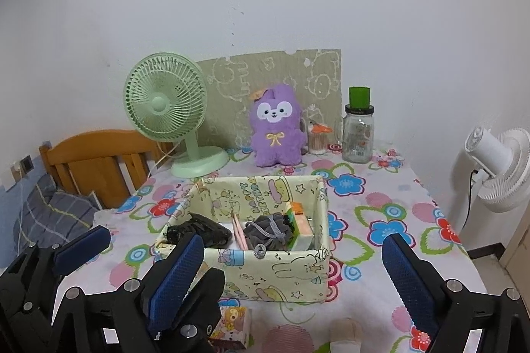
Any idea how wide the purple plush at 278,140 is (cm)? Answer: roughly 12.7 centimeters
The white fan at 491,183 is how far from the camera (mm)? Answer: roughly 545 millimeters
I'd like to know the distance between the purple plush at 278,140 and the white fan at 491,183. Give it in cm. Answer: roughly 66.7 centimeters
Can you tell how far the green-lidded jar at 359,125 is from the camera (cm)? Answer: roughly 54.1 centimeters
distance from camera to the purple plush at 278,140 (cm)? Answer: roughly 57.5 centimeters
